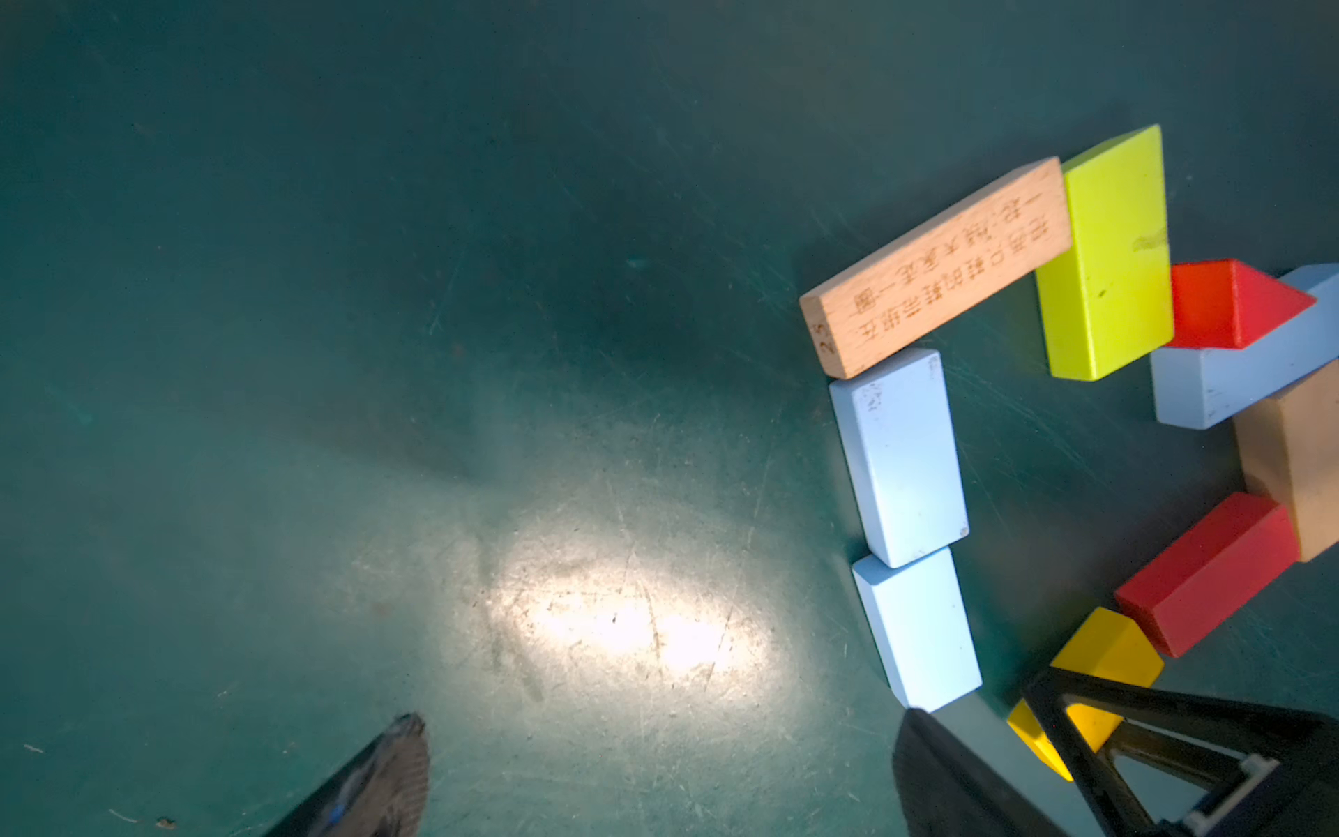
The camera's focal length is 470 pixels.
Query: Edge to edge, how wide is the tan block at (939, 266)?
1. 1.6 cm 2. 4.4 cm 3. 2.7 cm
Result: 3. 2.7 cm
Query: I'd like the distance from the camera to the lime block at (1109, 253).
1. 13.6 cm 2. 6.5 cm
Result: 1. 13.6 cm
